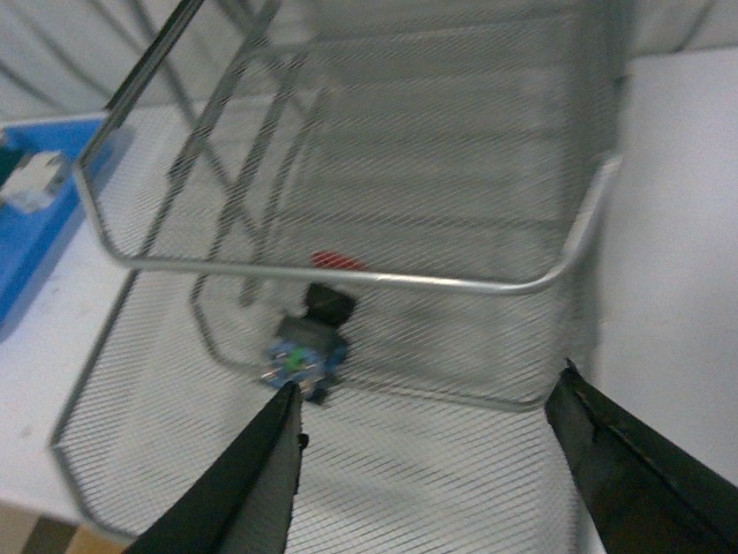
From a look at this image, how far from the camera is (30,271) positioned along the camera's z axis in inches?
20.16

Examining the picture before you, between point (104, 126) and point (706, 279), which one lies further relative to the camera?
point (706, 279)

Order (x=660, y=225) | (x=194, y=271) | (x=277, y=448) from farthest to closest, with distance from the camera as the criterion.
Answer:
(x=660, y=225) → (x=194, y=271) → (x=277, y=448)

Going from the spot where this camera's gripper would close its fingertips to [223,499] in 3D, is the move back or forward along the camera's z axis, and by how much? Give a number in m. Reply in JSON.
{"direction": "back", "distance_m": 0.031}

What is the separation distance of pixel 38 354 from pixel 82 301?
0.209 ft

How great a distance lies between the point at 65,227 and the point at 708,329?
25.17 inches

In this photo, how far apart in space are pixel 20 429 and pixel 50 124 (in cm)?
40.2

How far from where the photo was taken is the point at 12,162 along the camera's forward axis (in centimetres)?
59.5

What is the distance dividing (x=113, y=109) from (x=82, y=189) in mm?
55

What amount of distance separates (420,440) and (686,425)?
0.538 ft

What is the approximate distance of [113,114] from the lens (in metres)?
0.27

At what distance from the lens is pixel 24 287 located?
506 mm

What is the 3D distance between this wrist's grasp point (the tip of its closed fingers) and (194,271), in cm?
17.3

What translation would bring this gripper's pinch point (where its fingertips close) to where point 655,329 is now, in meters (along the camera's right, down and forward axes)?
(0.188, 0.010, 0.211)

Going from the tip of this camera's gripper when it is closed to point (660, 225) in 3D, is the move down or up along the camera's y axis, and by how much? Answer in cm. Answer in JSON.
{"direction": "up", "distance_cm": 6.6}

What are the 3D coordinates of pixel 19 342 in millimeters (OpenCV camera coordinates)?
(-360, 61, 467)

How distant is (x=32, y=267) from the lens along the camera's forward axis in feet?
1.69

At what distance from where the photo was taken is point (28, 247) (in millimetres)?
511

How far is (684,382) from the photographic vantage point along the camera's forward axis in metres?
0.29

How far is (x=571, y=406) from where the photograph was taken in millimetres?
93

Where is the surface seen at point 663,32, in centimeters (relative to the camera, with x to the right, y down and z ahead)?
(25.6, -21.7, 39.5)

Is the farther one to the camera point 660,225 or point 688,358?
point 660,225

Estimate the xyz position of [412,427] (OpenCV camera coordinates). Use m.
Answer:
(0.029, 0.098, 0.312)

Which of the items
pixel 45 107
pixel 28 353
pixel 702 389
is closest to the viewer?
pixel 702 389

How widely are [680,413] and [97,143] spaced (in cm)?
38.6

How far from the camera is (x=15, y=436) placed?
1.297ft
